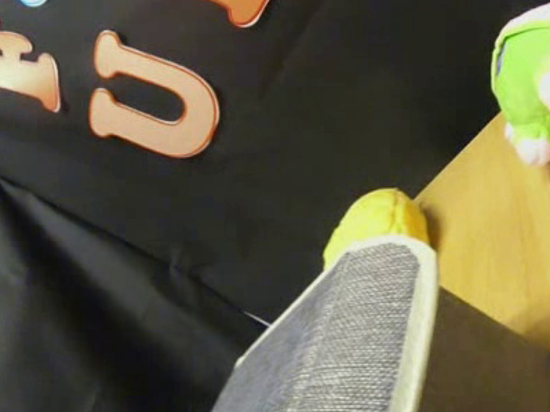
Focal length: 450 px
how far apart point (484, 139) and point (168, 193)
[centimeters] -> 69.8 cm.
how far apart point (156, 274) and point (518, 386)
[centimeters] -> 100.9 cm.
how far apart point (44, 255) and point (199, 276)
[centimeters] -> 42.0 cm.
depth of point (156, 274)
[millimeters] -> 1107 mm.
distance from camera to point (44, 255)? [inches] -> 41.5 in.
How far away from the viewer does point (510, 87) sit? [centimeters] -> 33.8 cm.
